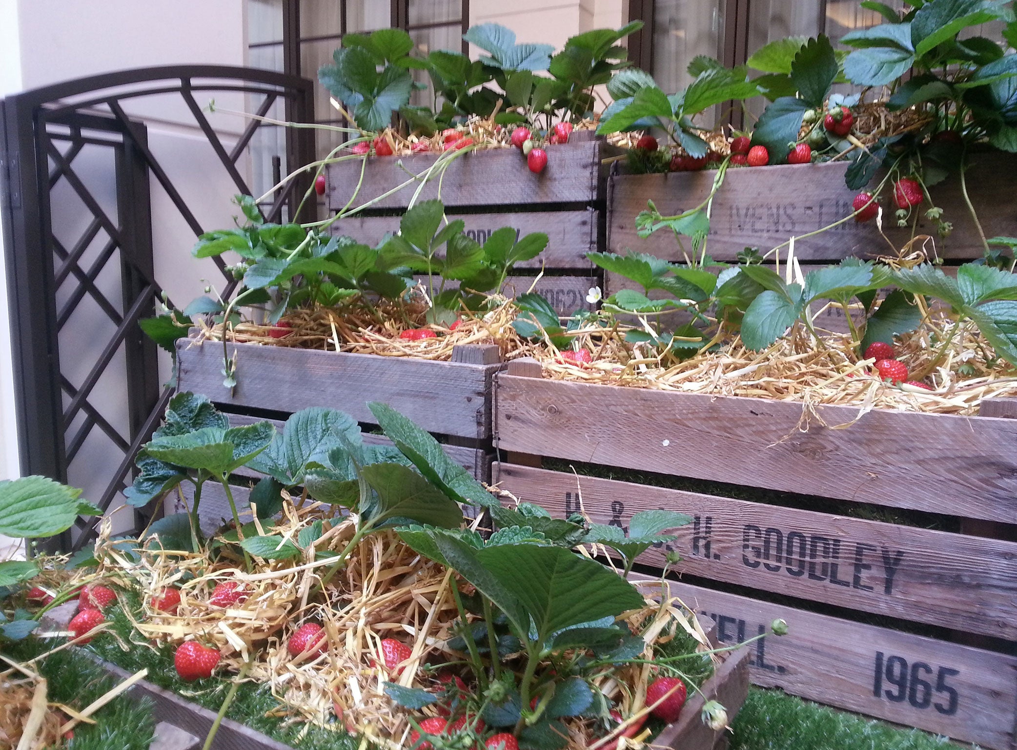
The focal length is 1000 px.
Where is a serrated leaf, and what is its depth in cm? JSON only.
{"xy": [430, 457], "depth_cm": 85.3}
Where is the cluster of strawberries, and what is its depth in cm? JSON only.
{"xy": [890, 364], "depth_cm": 118.8}
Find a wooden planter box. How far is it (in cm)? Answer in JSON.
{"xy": [345, 391], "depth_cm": 144.5}
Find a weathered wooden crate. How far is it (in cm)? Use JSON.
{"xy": [670, 738], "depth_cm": 78.6}
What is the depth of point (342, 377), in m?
1.44
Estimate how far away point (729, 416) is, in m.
1.16
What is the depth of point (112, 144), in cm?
181.1
